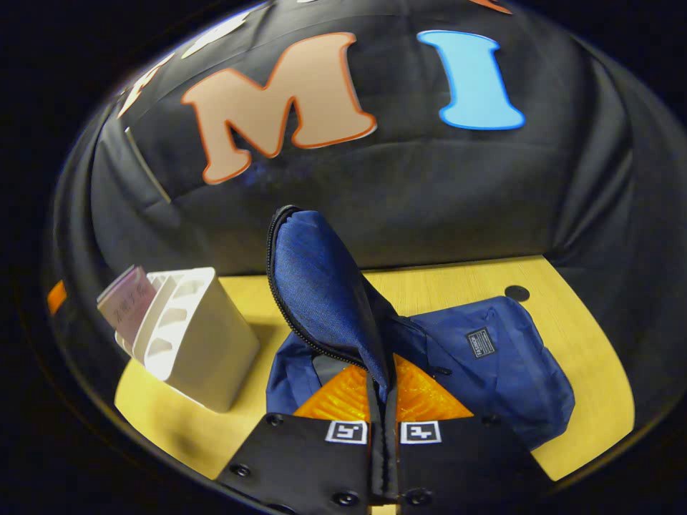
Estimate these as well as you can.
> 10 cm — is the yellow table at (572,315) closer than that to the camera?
No
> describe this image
A gripper with orange fingers is pulling up the zippered flap of a blue fabric bag on a yellow table, with a white compartmented holder to the left and a black cloth with letters behind.
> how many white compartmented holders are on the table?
There is one white holder.
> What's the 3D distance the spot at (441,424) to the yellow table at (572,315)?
38.2 cm
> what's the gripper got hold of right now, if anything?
a flap of blue fabric with a zipper
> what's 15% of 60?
15% of 60 is 9.
